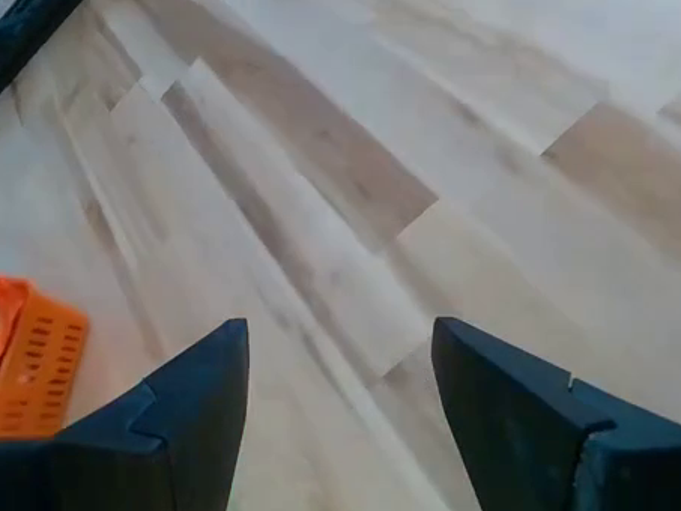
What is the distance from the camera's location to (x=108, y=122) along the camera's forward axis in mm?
395

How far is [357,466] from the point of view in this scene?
22.2cm

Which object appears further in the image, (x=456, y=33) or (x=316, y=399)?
(x=456, y=33)

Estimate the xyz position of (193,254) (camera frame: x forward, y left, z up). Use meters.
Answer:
(0.306, 0.094, 0.000)

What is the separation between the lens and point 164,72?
1.258ft

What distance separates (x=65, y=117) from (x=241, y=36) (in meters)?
0.19

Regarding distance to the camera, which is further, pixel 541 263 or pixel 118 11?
pixel 118 11

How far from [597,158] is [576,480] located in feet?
0.64

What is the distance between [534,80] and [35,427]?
343 mm

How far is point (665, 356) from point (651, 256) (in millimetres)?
40

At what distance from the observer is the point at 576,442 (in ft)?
0.20

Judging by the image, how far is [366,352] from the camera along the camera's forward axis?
9.36 inches

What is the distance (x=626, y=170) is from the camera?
217 millimetres

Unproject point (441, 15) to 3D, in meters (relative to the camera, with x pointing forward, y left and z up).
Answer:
(0.285, -0.057, 0.138)

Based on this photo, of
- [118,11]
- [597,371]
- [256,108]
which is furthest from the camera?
[118,11]

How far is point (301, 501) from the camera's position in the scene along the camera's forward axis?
22.7 centimetres

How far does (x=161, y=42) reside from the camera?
399 mm

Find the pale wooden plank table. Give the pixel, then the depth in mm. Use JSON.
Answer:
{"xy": [447, 149], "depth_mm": 256}
